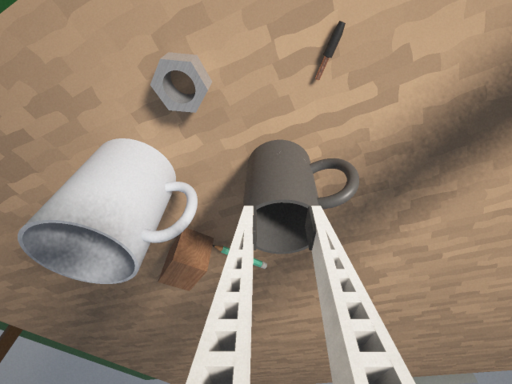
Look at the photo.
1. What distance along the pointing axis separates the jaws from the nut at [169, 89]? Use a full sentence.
Only counting the approach direction, the nut at [169, 89] is forward of the fingertip plane by 12.1 cm.
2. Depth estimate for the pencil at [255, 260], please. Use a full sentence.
The camera sees the pencil at [255, 260] at a depth of 37.2 cm.
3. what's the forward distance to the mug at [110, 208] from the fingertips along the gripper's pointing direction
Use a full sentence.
The remaining forward travel before the fingers are even with the mug at [110, 208] is 4.5 cm.
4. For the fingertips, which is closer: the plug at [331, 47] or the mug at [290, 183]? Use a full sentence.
Among the plug at [331, 47] and the mug at [290, 183], the end effector's fingertips are closer to the mug.
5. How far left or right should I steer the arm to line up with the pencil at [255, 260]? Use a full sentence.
I need to move sideways to line up with the pencil at [255, 260], and the move is 1.9 cm left.
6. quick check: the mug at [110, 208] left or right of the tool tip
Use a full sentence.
Relative to my fingers, the mug at [110, 208] is on my left.
